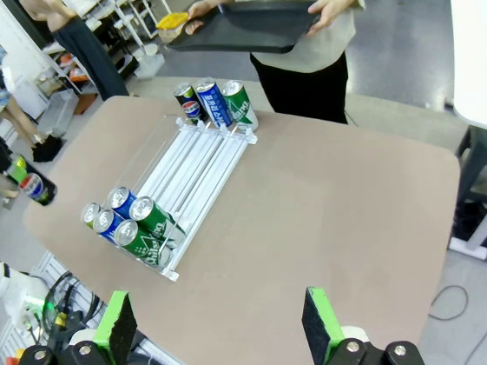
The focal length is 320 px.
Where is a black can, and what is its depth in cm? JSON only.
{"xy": [185, 93], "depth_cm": 76.3}
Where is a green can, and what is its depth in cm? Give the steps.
Position in the image: (233, 92)
Opposite edges: (230, 110), (249, 102)
Size in pixels = √((249 − 230)² + (110 − 102)²) = 21 px
Physical size ≈ 4.8 cm
Depth = focal length × physical size ÷ size in pixels = 320 × 4.8 ÷ 21 = 73.1 cm
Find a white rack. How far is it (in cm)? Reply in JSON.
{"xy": [185, 183], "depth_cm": 74.6}
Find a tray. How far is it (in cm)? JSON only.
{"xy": [256, 25], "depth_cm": 69.1}
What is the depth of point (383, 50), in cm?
201.7
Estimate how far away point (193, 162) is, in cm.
77.5
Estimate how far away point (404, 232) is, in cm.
50.2
